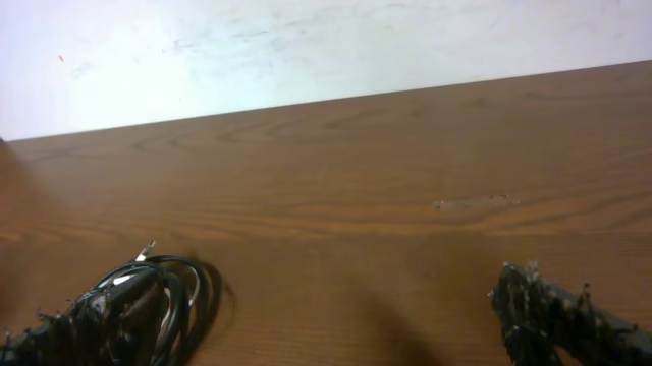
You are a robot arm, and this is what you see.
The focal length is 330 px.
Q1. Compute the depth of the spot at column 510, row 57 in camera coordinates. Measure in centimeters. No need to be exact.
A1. The spot at column 510, row 57 sits about 52 cm away.

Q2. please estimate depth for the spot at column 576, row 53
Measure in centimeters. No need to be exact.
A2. Approximately 50 cm.

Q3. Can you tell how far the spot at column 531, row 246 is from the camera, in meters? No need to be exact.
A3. Roughly 0.28 m from the viewpoint.

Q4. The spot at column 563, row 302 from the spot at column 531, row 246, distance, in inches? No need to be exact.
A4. roughly 10 in

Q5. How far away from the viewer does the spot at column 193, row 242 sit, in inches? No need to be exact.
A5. It's 15 in away.

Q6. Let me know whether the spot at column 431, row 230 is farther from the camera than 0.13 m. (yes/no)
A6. Yes

